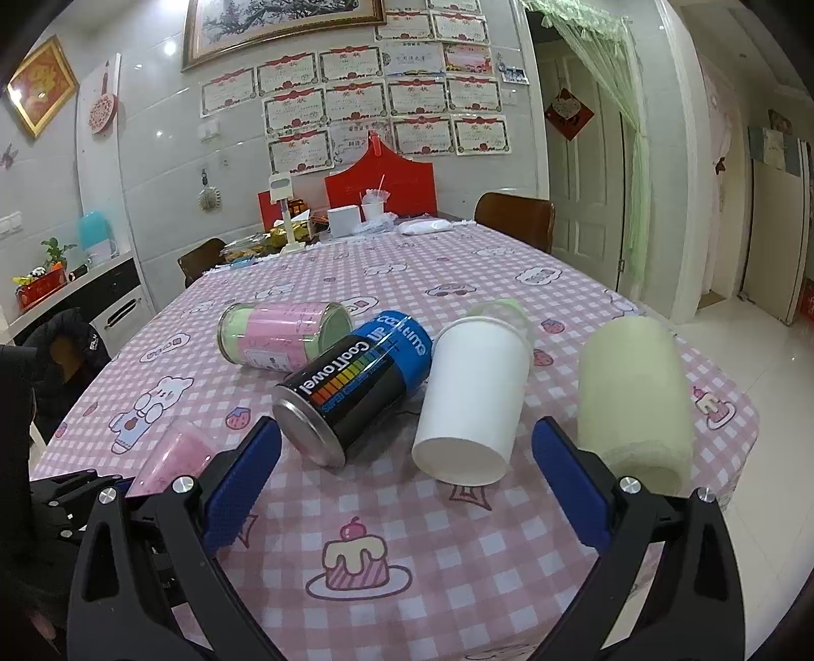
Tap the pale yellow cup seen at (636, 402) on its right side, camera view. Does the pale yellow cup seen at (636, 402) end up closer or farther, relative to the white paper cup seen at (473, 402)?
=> Closer.
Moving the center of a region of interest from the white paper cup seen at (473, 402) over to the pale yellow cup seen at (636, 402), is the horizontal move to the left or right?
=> Right.
